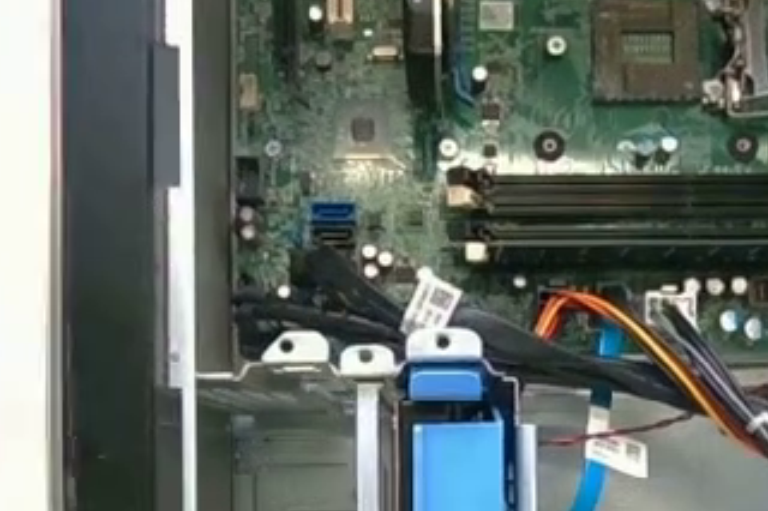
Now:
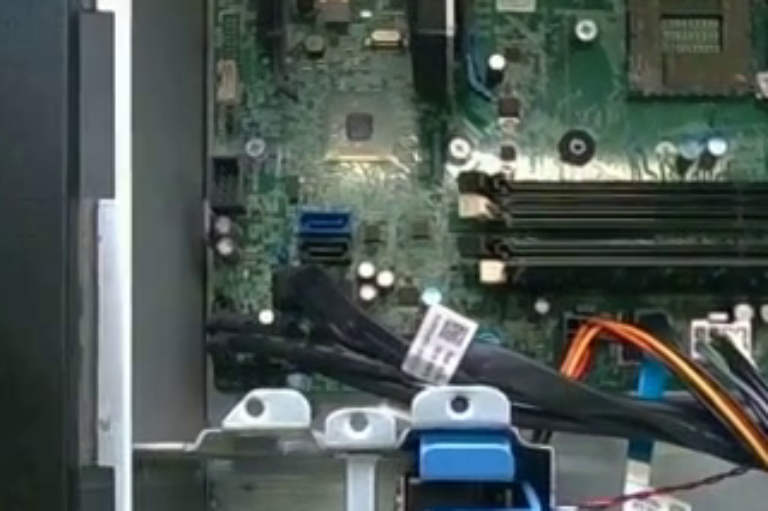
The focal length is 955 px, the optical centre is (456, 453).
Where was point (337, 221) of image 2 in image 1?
[343, 211]
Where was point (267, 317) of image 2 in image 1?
[285, 292]
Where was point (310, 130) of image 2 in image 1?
[320, 133]
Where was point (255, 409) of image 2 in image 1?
[286, 347]
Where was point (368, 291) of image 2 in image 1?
[371, 270]
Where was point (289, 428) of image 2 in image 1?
[312, 363]
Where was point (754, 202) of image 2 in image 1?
[701, 191]
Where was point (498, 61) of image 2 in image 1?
[480, 72]
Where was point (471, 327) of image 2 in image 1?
[456, 294]
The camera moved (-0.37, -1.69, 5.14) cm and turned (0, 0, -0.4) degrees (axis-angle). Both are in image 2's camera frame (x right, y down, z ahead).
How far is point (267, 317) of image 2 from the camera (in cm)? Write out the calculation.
Same point in image 1: (285, 292)
Lens distortion: small
Without the rotation = (285, 292) rotated by (0, 0, 0.4) degrees = (286, 291)
Shift in y = 291 − 317 = -26 px
Pixels from centre = 291 − 453 = -162 px
Depth = (focal length × move down − pixels from centre × move ahead) ÷ shift = (955 × (-1.69) − (-162) × 5.14) ÷ (-26) = (-1613.95 − (-832.68)) ÷ (-26) = -781.27 ÷ (-26) = 30.0 cm
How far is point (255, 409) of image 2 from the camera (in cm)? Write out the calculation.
Same point in image 1: (286, 347)
Lens distortion: small
Without the rotation = (286, 347) rotated by (0, 0, 0.4) degrees = (287, 346)
Shift in y = 346 − 409 = -63 px
Pixels from centre = 346 − 453 = -107 px
Depth = (focal length × move down − pixels from centre × move ahead) ÷ shift = (955 × (-1.69) − (-107) × 5.14) ÷ (-63) = (-1613.95 − (-549.98)) ÷ (-63) = -1063.97 ÷ (-63) = 16.9 cm
